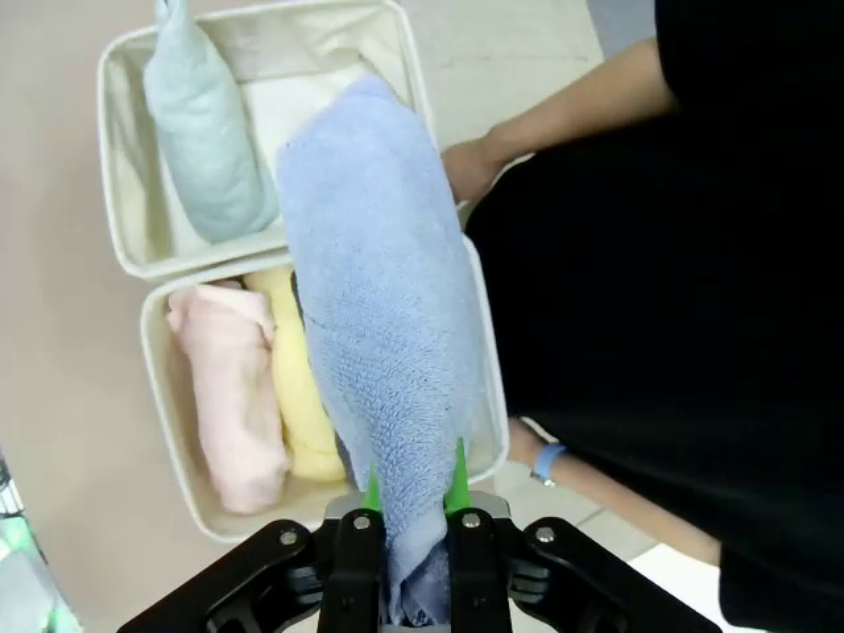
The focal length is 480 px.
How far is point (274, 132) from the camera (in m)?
0.461
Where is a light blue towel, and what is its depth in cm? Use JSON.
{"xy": [375, 292], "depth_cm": 14.5}
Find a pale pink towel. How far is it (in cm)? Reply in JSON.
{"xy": [232, 396], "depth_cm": 38.2}
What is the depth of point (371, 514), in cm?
10.3
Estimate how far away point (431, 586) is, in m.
0.102
